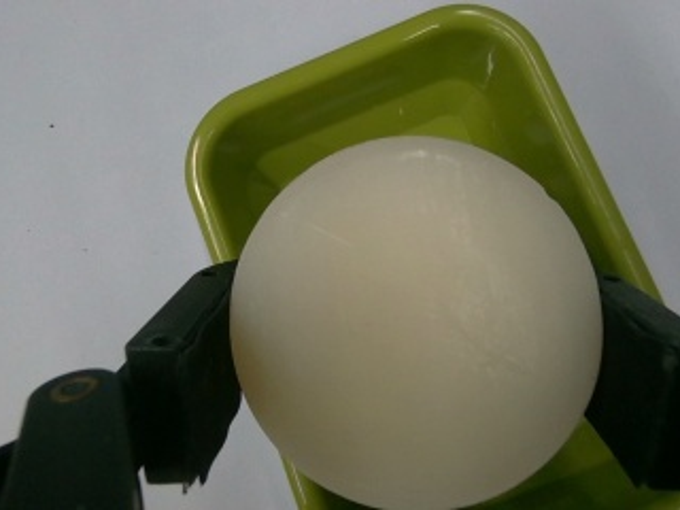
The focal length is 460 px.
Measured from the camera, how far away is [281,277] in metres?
0.072

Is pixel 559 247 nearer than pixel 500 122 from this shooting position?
Yes

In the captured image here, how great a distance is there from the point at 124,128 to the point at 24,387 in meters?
0.092

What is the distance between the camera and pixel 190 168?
115mm

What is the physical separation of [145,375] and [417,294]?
39mm

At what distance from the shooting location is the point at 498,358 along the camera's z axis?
0.065 m

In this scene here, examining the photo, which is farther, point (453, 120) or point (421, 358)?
point (453, 120)

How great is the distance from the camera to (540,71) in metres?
0.106

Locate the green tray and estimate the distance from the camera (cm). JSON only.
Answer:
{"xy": [353, 117], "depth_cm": 13.0}

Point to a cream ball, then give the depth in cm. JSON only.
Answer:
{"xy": [417, 319], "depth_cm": 6.5}

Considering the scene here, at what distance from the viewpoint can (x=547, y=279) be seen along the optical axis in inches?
2.64

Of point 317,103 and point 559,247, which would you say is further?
point 317,103

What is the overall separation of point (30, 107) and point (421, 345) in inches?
6.69

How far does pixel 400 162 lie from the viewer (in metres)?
0.072

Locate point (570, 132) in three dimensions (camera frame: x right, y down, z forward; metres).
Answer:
(0.053, -0.028, 0.105)

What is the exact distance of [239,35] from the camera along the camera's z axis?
15.9 cm

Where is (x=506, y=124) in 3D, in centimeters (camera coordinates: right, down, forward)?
(4.5, -3.5, 12.2)

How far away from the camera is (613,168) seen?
13.7 cm

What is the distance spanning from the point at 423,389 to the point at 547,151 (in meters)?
0.074
